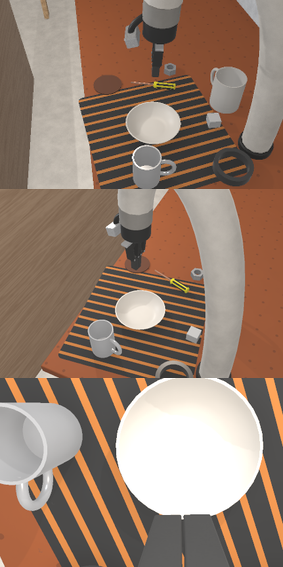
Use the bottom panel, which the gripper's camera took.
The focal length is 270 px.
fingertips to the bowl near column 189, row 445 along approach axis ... 212 millimeters
